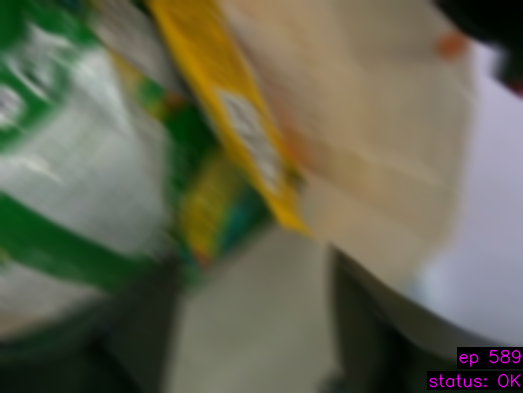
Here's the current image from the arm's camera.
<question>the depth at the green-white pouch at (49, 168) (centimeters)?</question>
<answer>13.0 centimeters</answer>
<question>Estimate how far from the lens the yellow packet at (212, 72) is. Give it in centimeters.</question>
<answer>16.5 centimeters</answer>
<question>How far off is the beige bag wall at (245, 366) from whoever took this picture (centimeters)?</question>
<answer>18.7 centimeters</answer>
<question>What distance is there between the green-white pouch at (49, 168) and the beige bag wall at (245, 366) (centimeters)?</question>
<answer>11.6 centimeters</answer>
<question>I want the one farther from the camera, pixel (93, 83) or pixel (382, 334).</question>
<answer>Pixel (93, 83)</answer>
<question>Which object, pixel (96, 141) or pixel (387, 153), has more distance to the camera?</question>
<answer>Pixel (387, 153)</answer>
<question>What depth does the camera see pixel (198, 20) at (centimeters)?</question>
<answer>17.2 centimeters</answer>
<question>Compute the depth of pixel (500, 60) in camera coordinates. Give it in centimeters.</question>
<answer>9.1 centimeters</answer>
